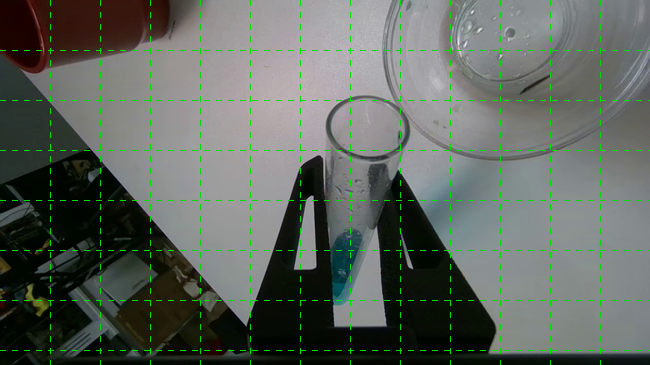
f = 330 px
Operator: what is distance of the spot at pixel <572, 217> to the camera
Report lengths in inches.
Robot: The spot at pixel <572, 217> appears at a camera distance of 6.7 inches.
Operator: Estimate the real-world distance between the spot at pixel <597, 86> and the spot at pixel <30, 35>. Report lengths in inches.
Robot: The Euclidean distance from the spot at pixel <597, 86> to the spot at pixel <30, 35> measures 13.0 inches.
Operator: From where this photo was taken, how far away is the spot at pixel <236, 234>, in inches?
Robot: The spot at pixel <236, 234> has a depth from the camera of 13.6 inches.
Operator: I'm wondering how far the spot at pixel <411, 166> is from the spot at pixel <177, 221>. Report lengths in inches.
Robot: Going straight from the spot at pixel <177, 221> to the spot at pixel <411, 166> covers 12.1 inches.
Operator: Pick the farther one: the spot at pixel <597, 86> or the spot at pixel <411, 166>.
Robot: Comparing how far the spot at pixel <597, 86> and the spot at pixel <411, 166> are from the camera, the farther is the spot at pixel <411, 166>.
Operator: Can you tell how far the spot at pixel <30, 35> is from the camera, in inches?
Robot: The spot at pixel <30, 35> lies at roughly 8.7 inches from the camera.
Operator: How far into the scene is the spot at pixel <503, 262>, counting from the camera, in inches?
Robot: The spot at pixel <503, 262> sits 8.0 inches from the camera.
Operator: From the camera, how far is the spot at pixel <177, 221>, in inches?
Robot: In camera coordinates, the spot at pixel <177, 221> has a depth of 15.7 inches.
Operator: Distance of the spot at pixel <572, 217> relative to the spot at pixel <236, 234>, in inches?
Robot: From the spot at pixel <236, 234> to the spot at pixel <572, 217> it is 11.2 inches.
